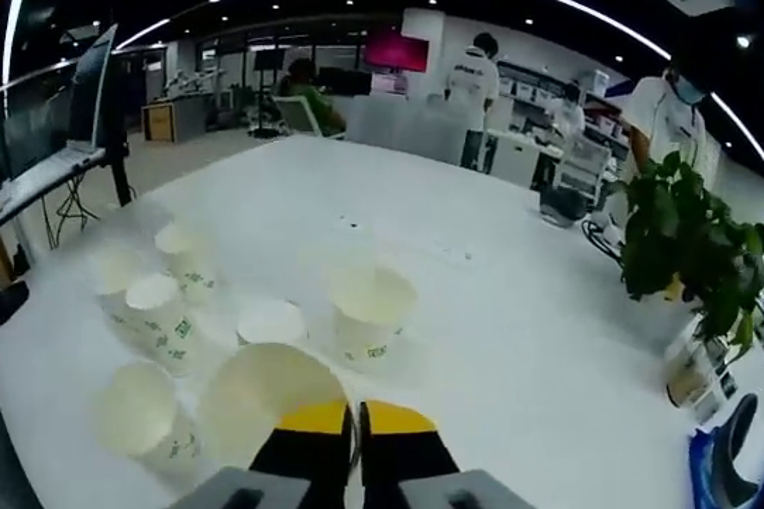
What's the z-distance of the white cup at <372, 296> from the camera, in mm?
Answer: approx. 252 mm
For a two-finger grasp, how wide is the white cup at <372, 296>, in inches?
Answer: approx. 2.7 in
